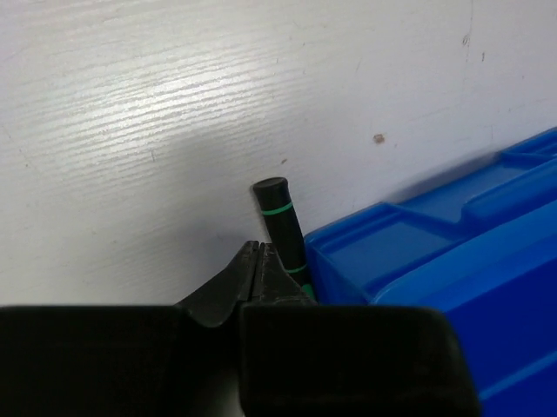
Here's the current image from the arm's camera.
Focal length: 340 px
In this image, the depth of the surface at column 334, row 249 is roughly 16.6 centimetres.
Comparing how far the surface at column 338, row 142 and the surface at column 142, row 25 are from the camera, the farther is the surface at column 338, row 142.
The estimated depth of the surface at column 449, row 178 from the camera is 20.2 centimetres.
The distance from the camera to the surface at column 526, row 115 comes out to 20.5 centimetres.
